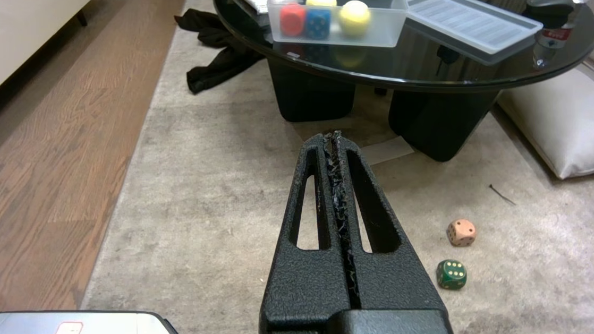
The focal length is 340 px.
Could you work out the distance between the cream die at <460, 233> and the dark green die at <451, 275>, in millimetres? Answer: 121 mm
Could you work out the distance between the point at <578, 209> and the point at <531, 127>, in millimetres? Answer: 269 mm
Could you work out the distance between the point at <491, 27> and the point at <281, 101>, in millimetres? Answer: 594 mm
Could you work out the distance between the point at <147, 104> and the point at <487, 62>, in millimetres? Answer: 1056 mm
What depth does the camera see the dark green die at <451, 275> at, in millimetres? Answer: 723 mm
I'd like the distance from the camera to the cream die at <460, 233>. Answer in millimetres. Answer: 802 mm
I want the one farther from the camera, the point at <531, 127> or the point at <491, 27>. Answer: the point at <531, 127>
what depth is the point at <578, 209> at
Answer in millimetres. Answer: 903 mm
